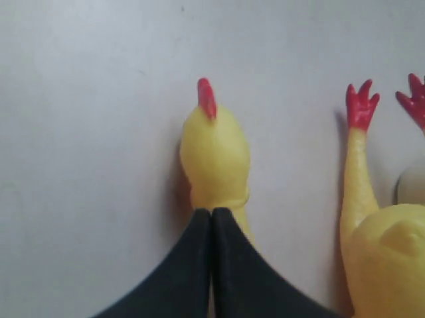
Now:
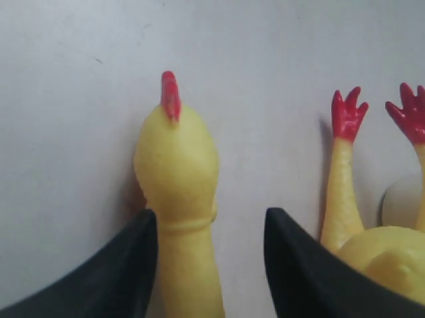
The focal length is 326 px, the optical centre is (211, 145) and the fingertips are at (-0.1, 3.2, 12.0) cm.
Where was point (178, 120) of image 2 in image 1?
[215, 118]
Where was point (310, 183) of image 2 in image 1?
[329, 171]
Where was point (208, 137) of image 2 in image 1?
[240, 130]
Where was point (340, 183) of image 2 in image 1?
[356, 168]
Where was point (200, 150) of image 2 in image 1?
[235, 141]
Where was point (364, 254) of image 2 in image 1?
[378, 228]
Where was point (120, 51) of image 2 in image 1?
[159, 63]
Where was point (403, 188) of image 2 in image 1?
[416, 172]
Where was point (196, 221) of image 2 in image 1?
[234, 201]
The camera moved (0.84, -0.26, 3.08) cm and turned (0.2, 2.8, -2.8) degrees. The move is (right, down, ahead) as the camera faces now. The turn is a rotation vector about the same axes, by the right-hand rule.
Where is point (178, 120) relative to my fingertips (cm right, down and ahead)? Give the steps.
Match in image 1: (215, 118)
Lens distortion: small
With the camera's turn undone = (215, 118) rotated by (-0.2, -2.8, 2.8) degrees = (200, 119)
Parallax in x = 200 - 178 = 22 px
Pixels from centre = 200 - 211 = -11 px
Depth = (focal length · move right - pixels from centre · move ahead) / parallax = (326 · 0.84 - (-11) · 3.08) / 22 = (273.84 - (-33.88)) / 22 = 307.72 / 22 = 14.0 cm
Right of the camera = (x - centre x) · depth / focal length = (178 - 211) · 14.0 / 326 = -1.4 cm
Down from the camera = (y - centre y) · depth / focal length = (120 - 145) · 14.0 / 326 = -1.1 cm
From the fingertips = (right, down, depth) - fingertips = (-1.4, -1.1, 14.0) - (-0.1, 3.2, 12.0) = (-1.3, -4.3, 2.0) cm
Would closing now pinch that exact spot? no
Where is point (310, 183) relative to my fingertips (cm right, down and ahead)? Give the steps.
Match in image 1: (329, 171)
Lens distortion: small
With the camera's turn undone = (329, 171) rotated by (-0.2, -2.8, 2.8) degrees = (310, 177)
Parallax in y = 177 - 183 = -6 px, too small to triangulate
Estimated depth ≈ 23.9 cm
Right of the camera = (x - centre x) · depth / focal length = (310 - 211) · 23.9 / 326 = 7.3 cm
Down from the camera = (y - centre y) · depth / focal length = (183 - 145) · 23.9 / 326 = 2.8 cm
From the fingertips = (right, down, depth) - fingertips = (7.3, 2.8, 23.9) - (-0.1, 3.2, 12.0) = (7.4, -0.4, 11.9) cm
Would closing now pinch that exact spot? no
